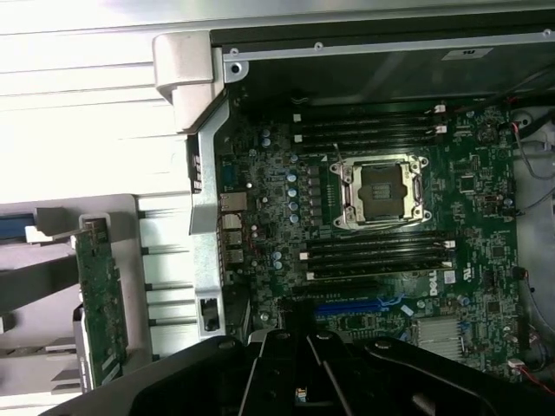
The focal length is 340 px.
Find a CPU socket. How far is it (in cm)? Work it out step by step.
Position in the image: (382, 195)
Endpoints: (342, 194), (421, 189)
Span in the image = √((421 - 342)² + (194 - 189)²) = 79 px
True span ≈ 8.3 cm
Depth = focal length · true span / span in the image = 340 · 8.3 / 79 = 35.7 cm
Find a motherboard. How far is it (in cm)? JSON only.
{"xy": [370, 212], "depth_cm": 35.0}
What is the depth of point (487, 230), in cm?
35.5
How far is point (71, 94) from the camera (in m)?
0.363
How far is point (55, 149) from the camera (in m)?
0.366
